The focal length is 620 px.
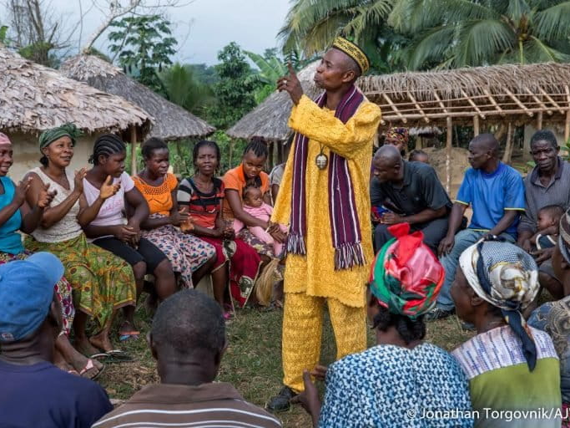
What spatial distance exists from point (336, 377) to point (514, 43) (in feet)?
67.4

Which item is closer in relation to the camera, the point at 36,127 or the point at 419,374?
the point at 419,374

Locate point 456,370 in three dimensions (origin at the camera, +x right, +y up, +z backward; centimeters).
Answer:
(60, -55, -218)

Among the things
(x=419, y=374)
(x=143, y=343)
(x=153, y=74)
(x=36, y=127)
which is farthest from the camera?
(x=153, y=74)

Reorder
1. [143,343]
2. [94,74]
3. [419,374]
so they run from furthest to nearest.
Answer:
[94,74], [143,343], [419,374]

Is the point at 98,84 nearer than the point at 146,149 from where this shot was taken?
No

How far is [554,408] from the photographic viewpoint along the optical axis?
227 centimetres

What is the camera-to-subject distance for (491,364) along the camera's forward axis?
230 centimetres

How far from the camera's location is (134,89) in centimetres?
1660

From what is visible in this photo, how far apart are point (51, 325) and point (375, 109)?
6.80ft

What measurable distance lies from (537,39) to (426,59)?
372 centimetres

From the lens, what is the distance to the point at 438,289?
7.53 ft

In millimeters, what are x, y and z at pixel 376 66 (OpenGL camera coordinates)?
(3375, 5419, -22722)

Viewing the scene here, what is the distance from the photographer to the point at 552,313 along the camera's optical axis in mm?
2713

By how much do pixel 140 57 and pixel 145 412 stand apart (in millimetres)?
25269

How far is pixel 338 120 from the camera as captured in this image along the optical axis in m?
3.32

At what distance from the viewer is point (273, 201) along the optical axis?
6616mm

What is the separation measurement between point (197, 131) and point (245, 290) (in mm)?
12299

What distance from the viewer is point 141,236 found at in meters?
5.29

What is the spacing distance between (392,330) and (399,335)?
30 mm

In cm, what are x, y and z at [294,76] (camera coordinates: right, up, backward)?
(5, 74, -332)

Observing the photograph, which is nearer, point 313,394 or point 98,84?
point 313,394

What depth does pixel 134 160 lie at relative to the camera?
1179 centimetres
